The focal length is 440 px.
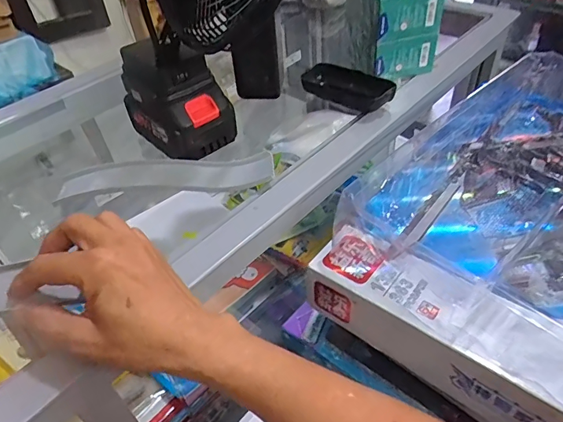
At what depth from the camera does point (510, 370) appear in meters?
0.32

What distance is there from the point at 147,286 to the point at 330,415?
0.14 metres

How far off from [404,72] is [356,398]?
1.367ft

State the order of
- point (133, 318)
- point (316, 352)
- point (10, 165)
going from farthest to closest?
point (10, 165) → point (316, 352) → point (133, 318)

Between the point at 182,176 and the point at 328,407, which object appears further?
the point at 182,176

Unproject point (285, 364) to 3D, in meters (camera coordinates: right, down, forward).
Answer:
(0.003, 0.102, 0.288)

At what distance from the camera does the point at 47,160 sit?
8.184ft

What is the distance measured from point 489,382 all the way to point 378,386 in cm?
15.5

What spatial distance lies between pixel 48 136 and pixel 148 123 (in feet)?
7.60

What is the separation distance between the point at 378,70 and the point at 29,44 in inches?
71.99

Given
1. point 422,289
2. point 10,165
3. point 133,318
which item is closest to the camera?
point 133,318

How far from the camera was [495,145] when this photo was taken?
1.722ft

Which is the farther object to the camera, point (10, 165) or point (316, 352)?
point (10, 165)

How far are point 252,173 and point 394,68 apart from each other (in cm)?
25.3

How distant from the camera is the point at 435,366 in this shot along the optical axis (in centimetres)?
37.0

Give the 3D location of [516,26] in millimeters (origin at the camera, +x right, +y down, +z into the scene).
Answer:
(948, -744, 1753)

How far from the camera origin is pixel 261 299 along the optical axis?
2.346 feet

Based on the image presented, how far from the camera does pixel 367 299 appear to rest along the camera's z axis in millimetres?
384

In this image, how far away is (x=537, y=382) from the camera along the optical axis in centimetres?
31.6

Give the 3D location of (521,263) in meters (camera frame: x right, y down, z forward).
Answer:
(0.217, 0.047, 0.394)

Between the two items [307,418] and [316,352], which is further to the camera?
[316,352]

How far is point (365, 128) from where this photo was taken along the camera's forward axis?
0.49 metres

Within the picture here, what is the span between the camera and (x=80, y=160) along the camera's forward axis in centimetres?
255.5
